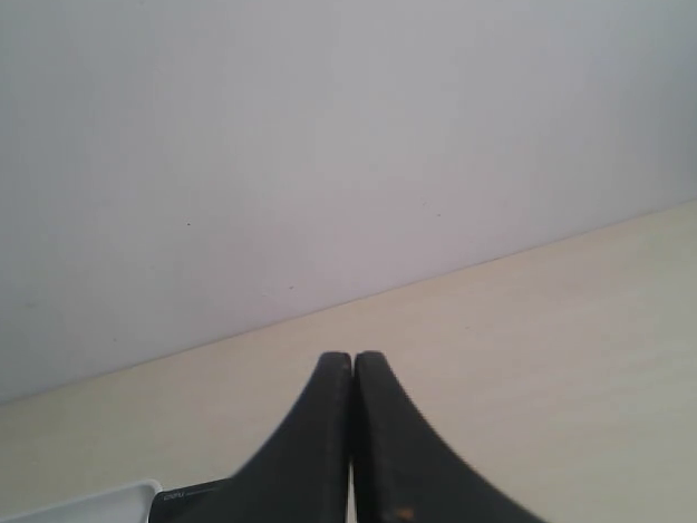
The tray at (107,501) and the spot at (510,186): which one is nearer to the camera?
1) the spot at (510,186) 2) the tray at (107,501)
2
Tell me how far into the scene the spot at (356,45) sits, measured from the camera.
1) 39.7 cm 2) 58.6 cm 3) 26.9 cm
2
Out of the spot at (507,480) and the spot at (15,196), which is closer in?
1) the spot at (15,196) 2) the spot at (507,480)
2
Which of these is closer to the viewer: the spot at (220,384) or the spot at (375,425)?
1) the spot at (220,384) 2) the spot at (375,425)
2
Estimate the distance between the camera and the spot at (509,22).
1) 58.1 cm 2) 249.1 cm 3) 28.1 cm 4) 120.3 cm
1
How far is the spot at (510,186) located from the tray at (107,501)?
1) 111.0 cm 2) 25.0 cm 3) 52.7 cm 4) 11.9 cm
3
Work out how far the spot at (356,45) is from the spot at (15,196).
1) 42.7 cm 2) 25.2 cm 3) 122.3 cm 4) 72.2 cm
1
